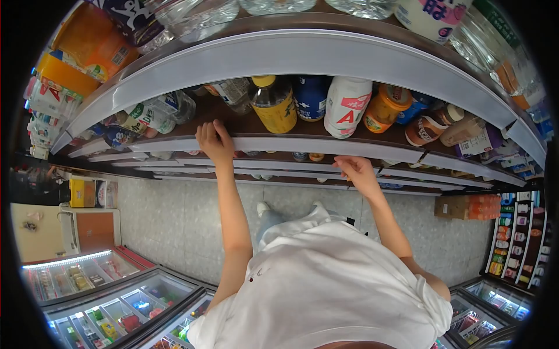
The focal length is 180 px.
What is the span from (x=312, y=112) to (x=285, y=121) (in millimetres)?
53

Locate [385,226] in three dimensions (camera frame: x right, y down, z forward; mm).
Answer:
(226, 104, 355)

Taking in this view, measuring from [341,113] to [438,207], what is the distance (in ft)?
5.446

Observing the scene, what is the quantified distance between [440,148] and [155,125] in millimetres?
712

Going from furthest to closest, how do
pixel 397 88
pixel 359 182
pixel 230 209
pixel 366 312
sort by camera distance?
pixel 230 209
pixel 359 182
pixel 397 88
pixel 366 312

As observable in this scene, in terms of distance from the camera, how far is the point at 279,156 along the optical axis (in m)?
0.669

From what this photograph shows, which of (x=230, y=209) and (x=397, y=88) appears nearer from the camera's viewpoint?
(x=397, y=88)

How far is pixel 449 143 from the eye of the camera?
28.1 cm

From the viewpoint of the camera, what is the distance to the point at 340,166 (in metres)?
0.375

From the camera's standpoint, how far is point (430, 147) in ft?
1.026

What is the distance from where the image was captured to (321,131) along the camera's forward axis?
1.140ft

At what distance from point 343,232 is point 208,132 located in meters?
0.354

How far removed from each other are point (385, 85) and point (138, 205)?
2.776m

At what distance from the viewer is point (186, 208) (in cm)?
163.3

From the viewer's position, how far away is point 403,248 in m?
0.335

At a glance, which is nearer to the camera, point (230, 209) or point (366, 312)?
point (366, 312)

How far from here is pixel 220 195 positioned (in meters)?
0.400

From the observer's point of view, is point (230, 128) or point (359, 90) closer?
point (359, 90)

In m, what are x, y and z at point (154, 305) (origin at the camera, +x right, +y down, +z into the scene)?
(-1.374, 1.293, 1.133)

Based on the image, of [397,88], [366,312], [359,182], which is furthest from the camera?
[359,182]

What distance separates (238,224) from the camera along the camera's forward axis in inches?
15.66

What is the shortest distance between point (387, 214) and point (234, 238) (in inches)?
13.66

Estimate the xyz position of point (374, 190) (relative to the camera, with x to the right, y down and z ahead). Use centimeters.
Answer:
(18.7, 1.9, 34.5)
